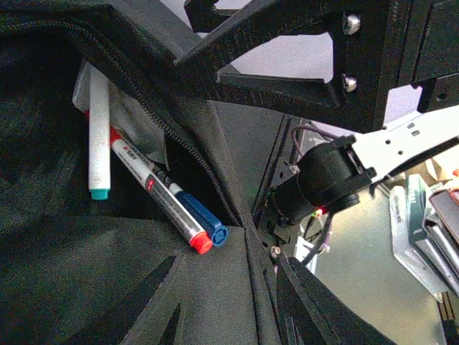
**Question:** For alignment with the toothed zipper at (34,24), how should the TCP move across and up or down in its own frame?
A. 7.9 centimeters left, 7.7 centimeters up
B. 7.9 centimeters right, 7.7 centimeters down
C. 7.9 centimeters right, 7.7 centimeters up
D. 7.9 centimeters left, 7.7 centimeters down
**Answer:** A

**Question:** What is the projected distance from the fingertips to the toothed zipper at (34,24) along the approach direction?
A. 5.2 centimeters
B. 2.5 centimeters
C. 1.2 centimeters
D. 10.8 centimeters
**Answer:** A

